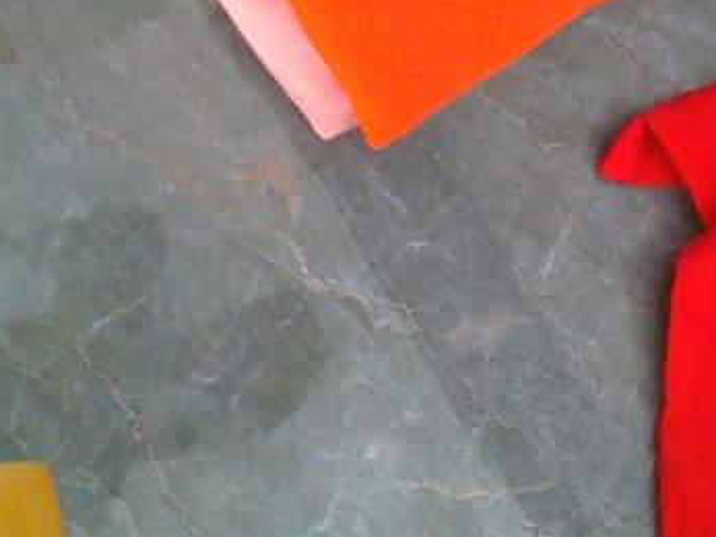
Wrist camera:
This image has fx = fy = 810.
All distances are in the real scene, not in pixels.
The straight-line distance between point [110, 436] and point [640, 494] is 159 mm.
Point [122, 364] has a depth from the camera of 213 mm.
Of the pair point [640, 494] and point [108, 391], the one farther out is point [640, 494].
